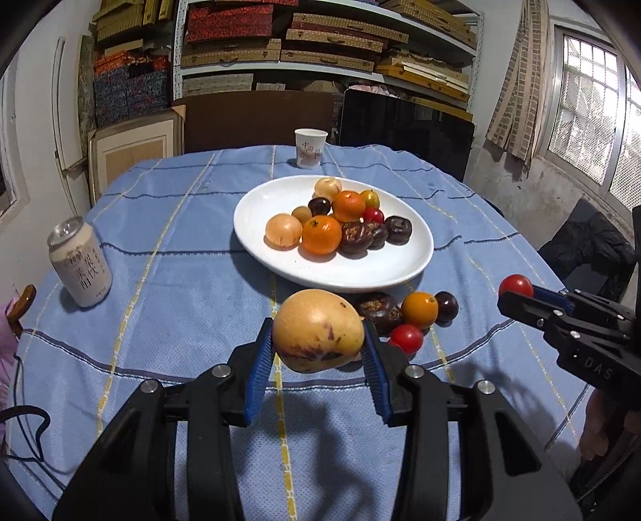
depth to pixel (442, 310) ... 23 centimeters.
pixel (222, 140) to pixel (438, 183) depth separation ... 59 centimeters.
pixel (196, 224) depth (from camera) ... 32 centimeters.
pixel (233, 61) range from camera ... 90 centimeters.
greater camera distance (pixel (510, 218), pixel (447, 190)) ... Pixel (510, 218).
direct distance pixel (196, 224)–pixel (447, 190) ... 55 centimeters.
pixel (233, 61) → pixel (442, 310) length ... 141 centimeters.
